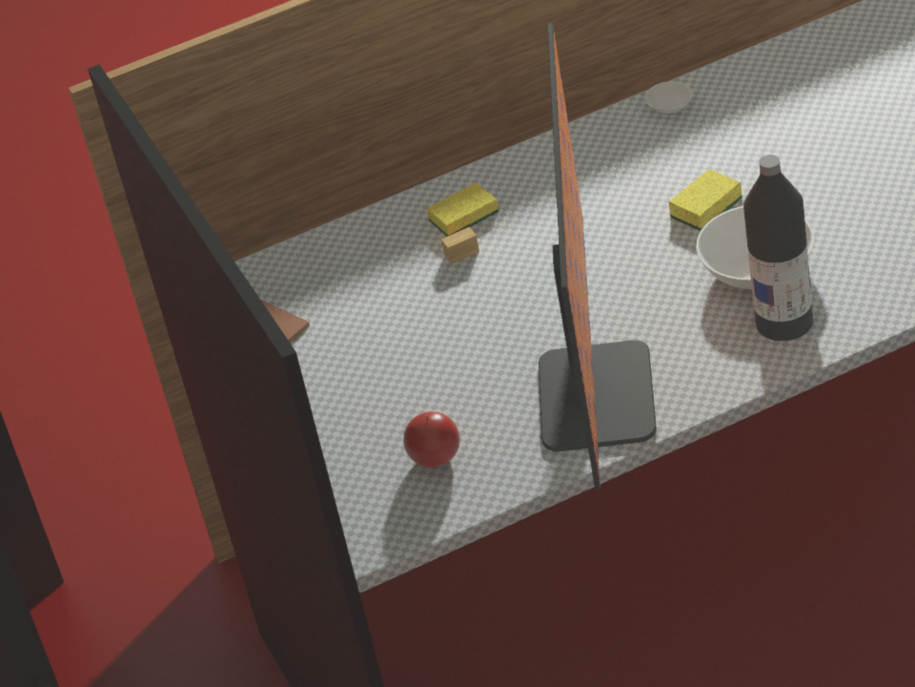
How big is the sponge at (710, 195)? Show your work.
True size ≈ 11.2 cm
Endpoints: (679, 221), (731, 178)
Size in the image = √((731 - 679)² + (221 - 178)²) = 67 px
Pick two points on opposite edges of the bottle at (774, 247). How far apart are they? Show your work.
True size ≈ 8.5 cm
Endpoints: (748, 250), (806, 245)
Size in the image = √((806 - 748)² + (250 - 245)²) = 58 px
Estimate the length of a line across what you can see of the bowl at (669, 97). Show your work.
True size ≈ 7.6 cm
Endpoints: (645, 97), (690, 97)
Size in the image = 690 - 645 = 45 px
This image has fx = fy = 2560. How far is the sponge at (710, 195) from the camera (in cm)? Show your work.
Distance = focal length · true size / size in the image = 2560 · 11.2 / 67 = 427.9 cm
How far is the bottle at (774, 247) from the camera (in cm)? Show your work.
Distance = focal length · true size / size in the image = 2560 · 8.5 / 58 = 375.2 cm
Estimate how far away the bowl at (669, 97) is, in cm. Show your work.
Distance = focal length · true size / size in the image = 2560 · 7.6 / 45 = 432.4 cm
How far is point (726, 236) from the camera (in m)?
4.03
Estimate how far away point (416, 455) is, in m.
3.74
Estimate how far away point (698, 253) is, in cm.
396.2
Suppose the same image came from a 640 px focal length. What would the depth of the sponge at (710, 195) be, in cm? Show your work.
Distance = focal length · true size / size in the image = 640 · 11.2 / 67 = 107.0 cm
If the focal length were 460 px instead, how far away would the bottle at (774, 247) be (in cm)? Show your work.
Distance = focal length · true size / size in the image = 460 · 8.5 / 58 = 67.4 cm
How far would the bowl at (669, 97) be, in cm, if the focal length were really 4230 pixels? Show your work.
Distance = focal length · true size / size in the image = 4230 · 7.6 / 45 = 714.4 cm
